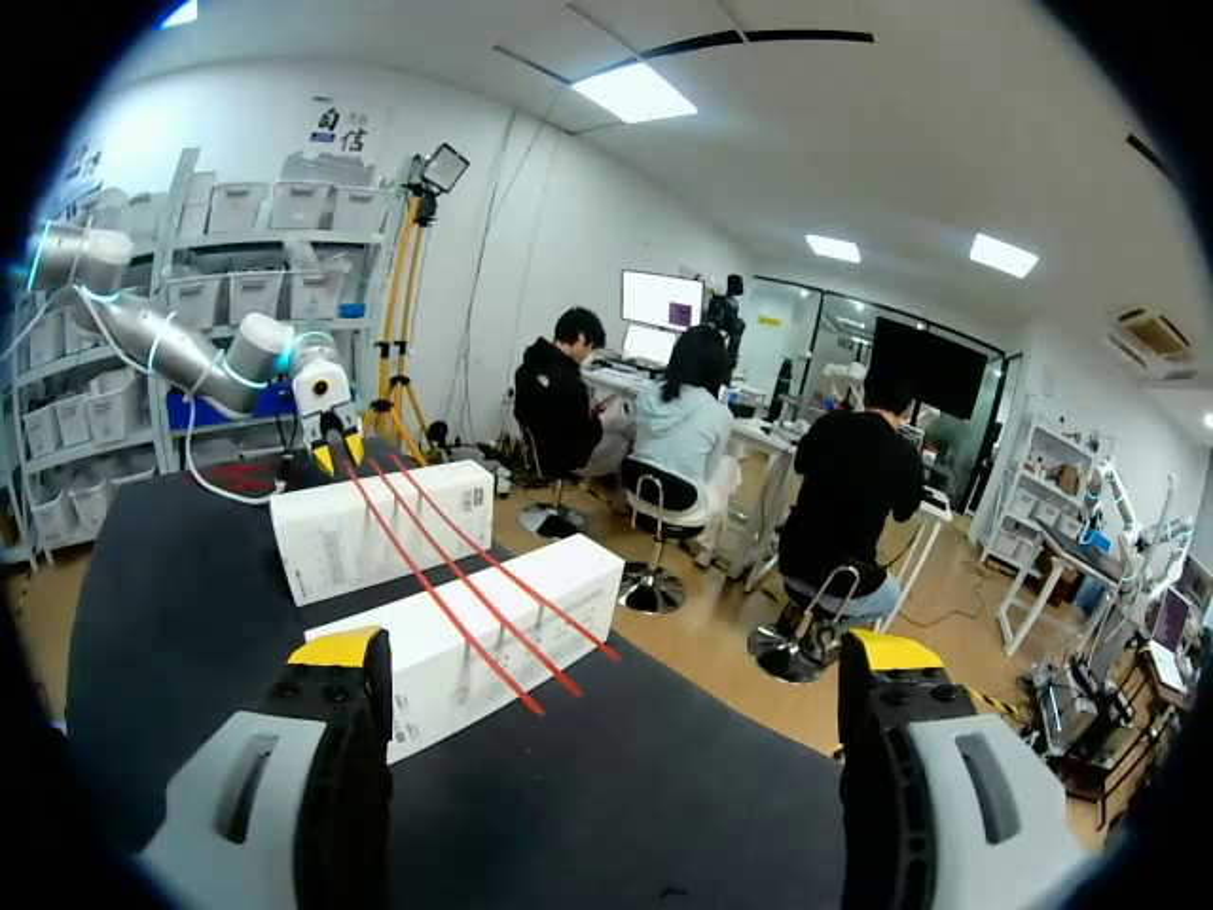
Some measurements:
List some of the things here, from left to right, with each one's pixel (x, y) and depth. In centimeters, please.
1. white cardboard box: [330, 545]; 33.5 cm
2. white storage bin: [357, 209]; 127.2 cm
3. yellow tripod: [383, 412]; 169.3 cm
4. white cardboard box: [440, 687]; 22.9 cm
5. computer monitor: [652, 344]; 258.2 cm
6. computer monitor: [668, 302]; 238.7 cm

